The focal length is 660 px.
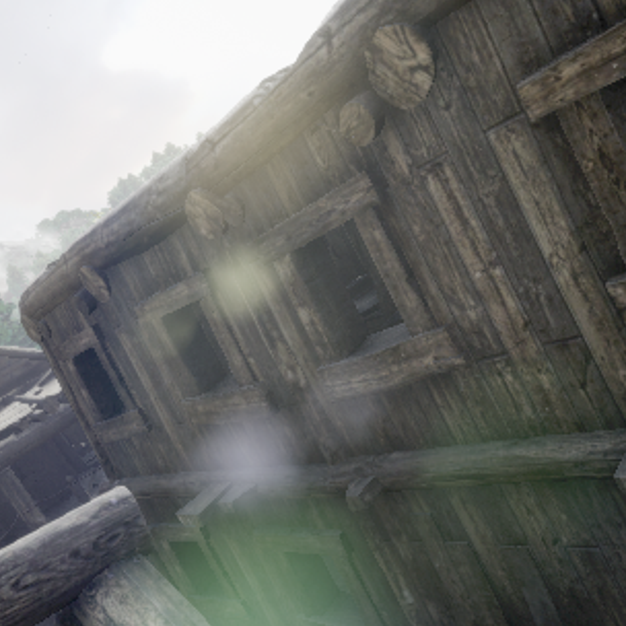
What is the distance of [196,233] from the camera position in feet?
18.8

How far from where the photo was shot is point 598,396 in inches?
157

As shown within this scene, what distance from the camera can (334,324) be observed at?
5.14m

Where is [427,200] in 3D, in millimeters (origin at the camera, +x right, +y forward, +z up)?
(668, 4142, 664)

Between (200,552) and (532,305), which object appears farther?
(200,552)

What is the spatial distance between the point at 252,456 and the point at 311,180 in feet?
10.3

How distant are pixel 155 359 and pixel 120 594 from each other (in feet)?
12.6

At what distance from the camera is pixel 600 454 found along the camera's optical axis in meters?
4.00

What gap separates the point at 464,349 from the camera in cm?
443

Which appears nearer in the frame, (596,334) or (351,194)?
(596,334)

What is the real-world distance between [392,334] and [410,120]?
65.7 inches

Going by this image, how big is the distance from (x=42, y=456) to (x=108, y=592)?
15142 mm

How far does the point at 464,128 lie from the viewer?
150 inches

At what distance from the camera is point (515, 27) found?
136 inches

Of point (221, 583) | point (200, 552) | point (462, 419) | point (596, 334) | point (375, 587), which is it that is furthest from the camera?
point (200, 552)

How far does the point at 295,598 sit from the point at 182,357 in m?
3.00

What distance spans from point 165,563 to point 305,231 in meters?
6.22

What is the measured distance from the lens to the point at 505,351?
4241 millimetres

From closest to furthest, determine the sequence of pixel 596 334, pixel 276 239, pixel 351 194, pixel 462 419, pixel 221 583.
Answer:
pixel 596 334 < pixel 351 194 < pixel 462 419 < pixel 276 239 < pixel 221 583

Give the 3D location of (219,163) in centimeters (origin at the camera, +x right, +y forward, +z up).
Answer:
(-73, 503, 112)

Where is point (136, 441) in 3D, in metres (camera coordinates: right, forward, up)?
(-2.25, 8.06, -1.64)

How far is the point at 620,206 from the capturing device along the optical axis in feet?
11.4
